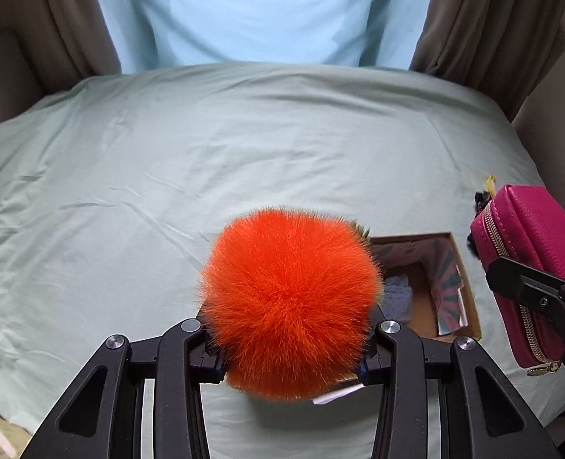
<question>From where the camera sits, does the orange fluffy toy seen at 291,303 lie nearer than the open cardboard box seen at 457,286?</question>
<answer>yes</answer>
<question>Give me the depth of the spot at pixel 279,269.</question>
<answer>around 7.3 cm</answer>
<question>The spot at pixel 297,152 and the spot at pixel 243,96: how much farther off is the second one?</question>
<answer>around 7.8 cm</answer>
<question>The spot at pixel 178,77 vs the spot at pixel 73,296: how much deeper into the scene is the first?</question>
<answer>around 29.6 cm</answer>
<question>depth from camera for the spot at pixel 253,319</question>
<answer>around 6.9 cm</answer>
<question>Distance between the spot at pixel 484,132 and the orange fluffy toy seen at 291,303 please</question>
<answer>around 85.6 cm</answer>
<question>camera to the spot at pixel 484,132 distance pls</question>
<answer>around 58.2 cm</answer>
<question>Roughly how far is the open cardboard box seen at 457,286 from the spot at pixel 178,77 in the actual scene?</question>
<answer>around 85.1 cm</answer>
